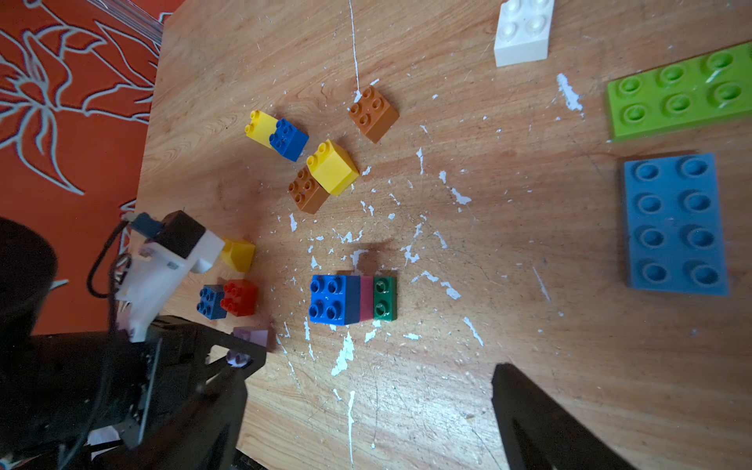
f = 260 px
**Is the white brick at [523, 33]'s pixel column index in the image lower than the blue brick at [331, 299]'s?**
No

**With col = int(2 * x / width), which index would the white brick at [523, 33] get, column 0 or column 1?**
Column 1

